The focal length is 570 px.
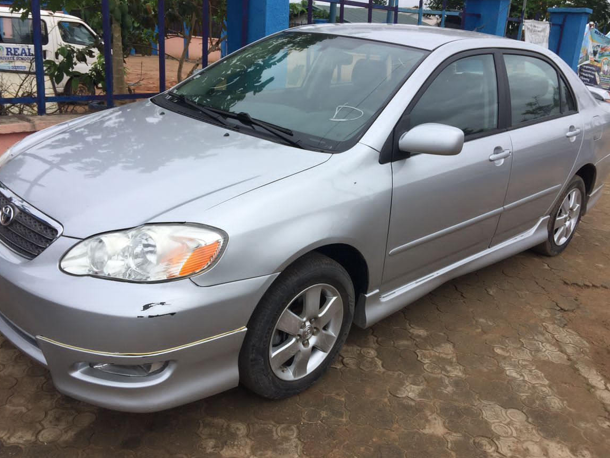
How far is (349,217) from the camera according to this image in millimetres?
2497

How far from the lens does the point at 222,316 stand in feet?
6.91

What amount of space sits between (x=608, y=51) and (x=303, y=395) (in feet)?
36.9

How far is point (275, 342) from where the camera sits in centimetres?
244

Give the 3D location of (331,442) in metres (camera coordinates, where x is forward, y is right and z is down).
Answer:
(2.41, 0.11, 0.91)

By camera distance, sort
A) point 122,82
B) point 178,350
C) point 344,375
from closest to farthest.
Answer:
point 178,350
point 344,375
point 122,82

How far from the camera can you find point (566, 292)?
4061 mm

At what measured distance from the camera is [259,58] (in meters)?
3.47

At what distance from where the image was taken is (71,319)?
6.47 ft

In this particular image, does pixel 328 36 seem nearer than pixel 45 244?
No

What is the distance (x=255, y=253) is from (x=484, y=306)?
7.01ft

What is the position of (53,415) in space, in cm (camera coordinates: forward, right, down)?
(243, -109, 81)

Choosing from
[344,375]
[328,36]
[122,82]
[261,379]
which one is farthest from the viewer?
[122,82]

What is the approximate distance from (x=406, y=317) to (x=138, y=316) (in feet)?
6.51

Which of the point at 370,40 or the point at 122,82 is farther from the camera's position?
the point at 122,82

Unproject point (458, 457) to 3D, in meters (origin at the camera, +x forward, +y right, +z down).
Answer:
(2.41, 0.65, 0.97)

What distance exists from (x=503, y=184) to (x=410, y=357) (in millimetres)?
1189

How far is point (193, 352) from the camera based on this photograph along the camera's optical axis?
2087mm

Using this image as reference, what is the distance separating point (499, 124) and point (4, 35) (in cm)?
954

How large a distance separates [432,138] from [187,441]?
5.59ft

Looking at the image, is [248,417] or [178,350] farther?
[248,417]

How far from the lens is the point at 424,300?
12.2 ft

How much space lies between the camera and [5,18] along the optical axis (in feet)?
32.1
